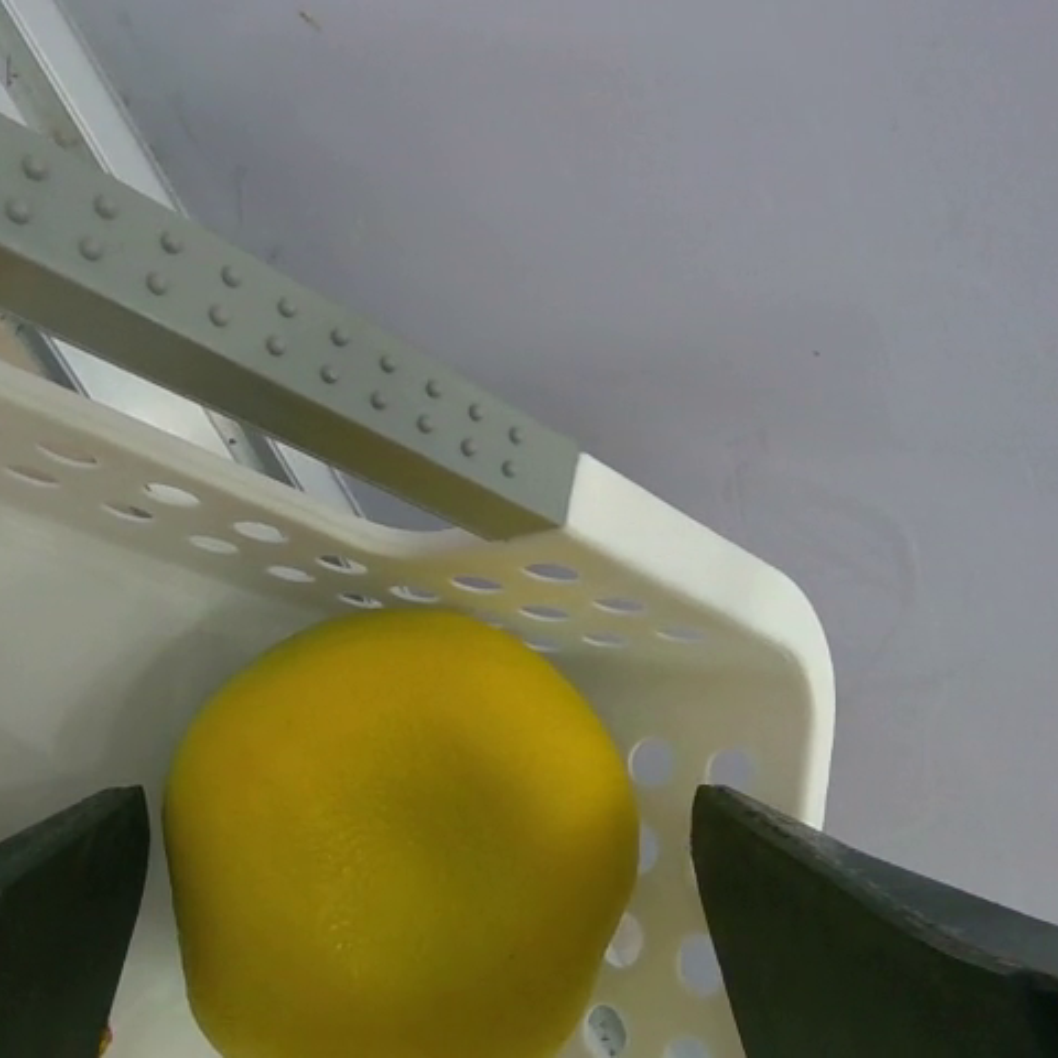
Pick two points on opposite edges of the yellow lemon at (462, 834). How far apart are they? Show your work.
Actual size ≈ 6.8 cm
Endpoints: (164, 834), (640, 834)
Size in pixels = 640 - 164 = 476 px
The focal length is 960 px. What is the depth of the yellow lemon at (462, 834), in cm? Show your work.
Distance from the camera = focal length · actual size / size in pixels = 960 · 6.8 / 476 = 13.7 cm
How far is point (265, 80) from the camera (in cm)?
18.3
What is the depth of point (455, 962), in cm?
12.5
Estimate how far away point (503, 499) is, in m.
0.109
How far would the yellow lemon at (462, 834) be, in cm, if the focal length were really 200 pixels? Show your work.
Distance from the camera = focal length · actual size / size in pixels = 200 · 6.8 / 476 = 2.9 cm
